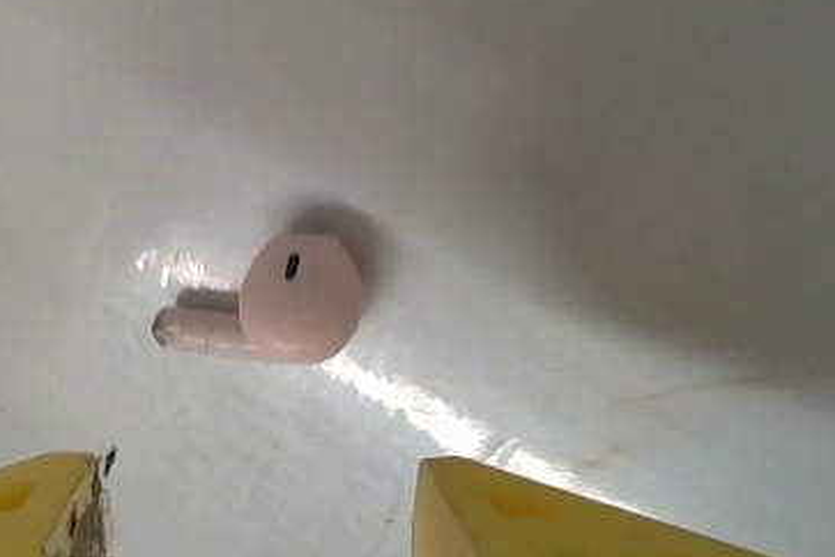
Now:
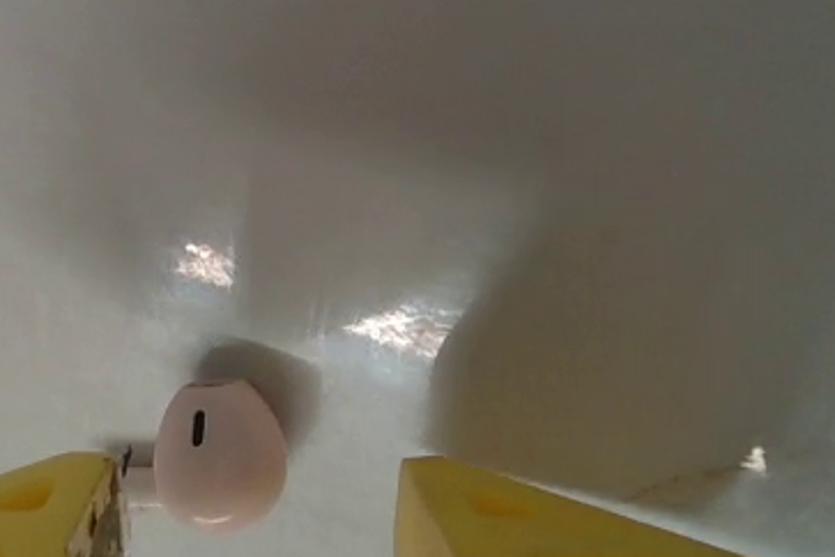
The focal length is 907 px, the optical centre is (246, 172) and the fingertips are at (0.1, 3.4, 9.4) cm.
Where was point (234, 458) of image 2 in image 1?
[317, 296]
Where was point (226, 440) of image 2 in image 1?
[312, 280]
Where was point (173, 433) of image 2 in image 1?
[266, 268]
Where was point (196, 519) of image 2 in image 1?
[279, 345]
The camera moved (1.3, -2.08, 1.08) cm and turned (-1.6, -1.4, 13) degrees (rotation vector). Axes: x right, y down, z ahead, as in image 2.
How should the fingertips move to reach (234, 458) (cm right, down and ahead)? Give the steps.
In image 1: (317, 296)
Lens distortion: small
Corrected for the turn = (317, 296) rotated by (1.6, 1.4, -13) degrees = (362, 249)
Shift in y = 249 - 458 = -209 px
Pixels from centre = 249 - 172 = 77 px
Depth = (focal length * move down - pixels from centre * move ahead) / shift = (907 * (-2.08) - 77 * 1.08) / (-209) = (-1886.56 - 83.16) / (-209) = -1969.72 / (-209) = 9.4 cm
Right of the camera = (x - centre x) * depth / focal length = (234 - 246) * 9.4 / 907 = -0.1 cm
Down from the camera = (y - centre y) * depth / focal length = (458 - 172) * 9.4 / 907 = 3.0 cm
Offset = (right, down, depth) - fingertips = (-0.1, 3.0, 9.4) - (0.1, 3.4, 9.4) = (-0.2, -0.4, 0.0) cm
Between the fingers? yes
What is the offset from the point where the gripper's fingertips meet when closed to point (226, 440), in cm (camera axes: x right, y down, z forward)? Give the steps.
In image 1: (312, 280)
Lens distortion: small
Corrected for the turn = (312, 280) rotated by (1.6, 1.4, -13) degrees = (354, 235)
Shift in y = 235 - 440 = -205 px
Pixels from centre = 235 - 172 = 63 px
Depth = (focal length * move down - pixels from centre * move ahead) / shift = (907 * (-2.08) - 63 * 1.08) / (-205) = (-1886.56 - 68.04) / (-205) = -1954.6 / (-205) = 9.5 cm
Right of the camera = (x - centre x) * depth / focal length = (226 - 246) * 9.5 / 907 = -0.2 cm
Down from the camera = (y - centre y) * depth / focal length = (440 - 172) * 9.5 / 907 = 2.8 cm
Offset = (right, down, depth) - fingertips = (-0.2, 2.8, 9.5) - (0.1, 3.4, 9.4) = (-0.3, -0.6, 0.1) cm
Between the fingers? yes
